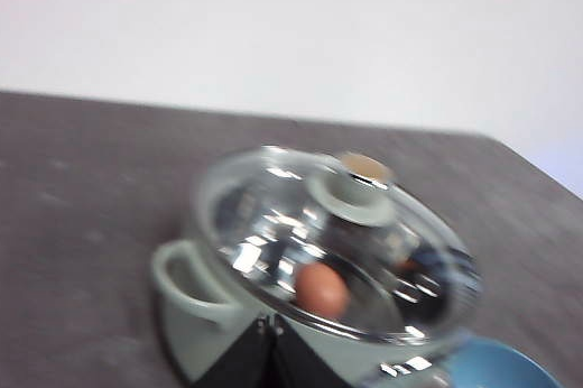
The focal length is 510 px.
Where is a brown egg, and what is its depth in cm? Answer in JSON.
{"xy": [322, 292], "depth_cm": 44.0}
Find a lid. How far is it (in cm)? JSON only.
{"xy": [279, 211], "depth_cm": 49.0}
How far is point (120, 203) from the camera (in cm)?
58.9
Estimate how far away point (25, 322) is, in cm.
42.2
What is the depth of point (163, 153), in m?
0.708
